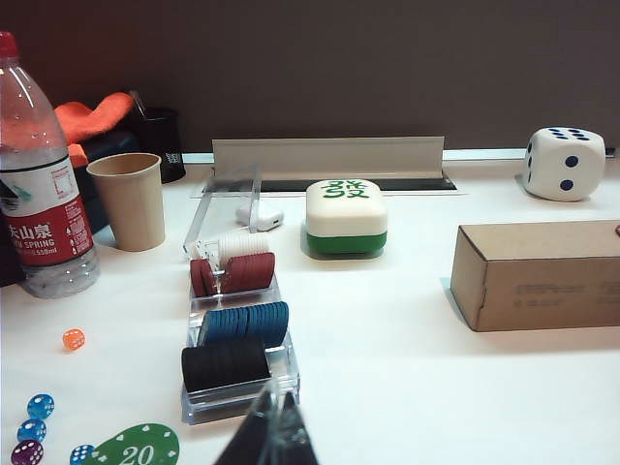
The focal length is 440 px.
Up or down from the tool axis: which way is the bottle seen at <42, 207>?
down
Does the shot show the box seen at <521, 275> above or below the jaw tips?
above
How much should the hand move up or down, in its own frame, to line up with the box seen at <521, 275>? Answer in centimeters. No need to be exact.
down 11
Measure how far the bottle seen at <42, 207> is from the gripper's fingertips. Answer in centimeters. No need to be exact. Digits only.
36
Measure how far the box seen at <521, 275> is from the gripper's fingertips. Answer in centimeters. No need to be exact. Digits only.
30
